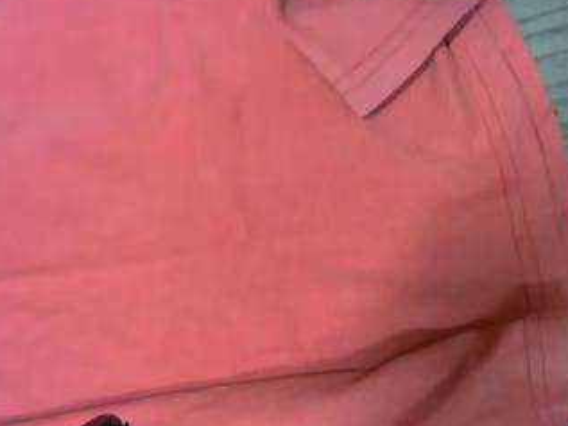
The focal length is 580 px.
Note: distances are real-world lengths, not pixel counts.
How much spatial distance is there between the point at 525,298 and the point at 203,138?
170 millimetres

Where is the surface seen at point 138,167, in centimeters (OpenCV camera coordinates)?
(-7.1, -2.3, 30.0)

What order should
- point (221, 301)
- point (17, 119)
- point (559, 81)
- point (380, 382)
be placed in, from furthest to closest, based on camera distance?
point (17, 119) → point (221, 301) → point (380, 382) → point (559, 81)

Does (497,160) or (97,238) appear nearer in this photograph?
(497,160)

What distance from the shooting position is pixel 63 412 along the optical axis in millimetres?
321

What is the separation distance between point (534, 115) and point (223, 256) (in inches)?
6.29

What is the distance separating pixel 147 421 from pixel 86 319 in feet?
0.203

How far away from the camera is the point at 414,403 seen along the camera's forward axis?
26.7cm

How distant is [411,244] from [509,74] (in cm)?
8.7

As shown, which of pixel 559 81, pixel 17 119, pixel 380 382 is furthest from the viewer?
pixel 17 119

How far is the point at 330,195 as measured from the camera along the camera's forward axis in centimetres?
27.4

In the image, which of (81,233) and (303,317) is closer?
(303,317)

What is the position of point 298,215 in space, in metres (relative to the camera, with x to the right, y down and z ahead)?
(0.008, 0.001, 0.279)

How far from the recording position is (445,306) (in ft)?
0.857

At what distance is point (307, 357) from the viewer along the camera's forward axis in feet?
0.922

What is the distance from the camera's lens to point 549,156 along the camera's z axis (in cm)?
24.6

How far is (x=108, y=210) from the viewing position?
306 millimetres

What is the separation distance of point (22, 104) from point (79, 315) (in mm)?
113

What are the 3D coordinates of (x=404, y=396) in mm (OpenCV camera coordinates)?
(57, 87, 269)

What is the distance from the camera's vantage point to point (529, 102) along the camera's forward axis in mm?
247

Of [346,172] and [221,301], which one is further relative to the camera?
[221,301]

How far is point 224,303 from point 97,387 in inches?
3.40

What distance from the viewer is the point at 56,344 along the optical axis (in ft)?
1.047
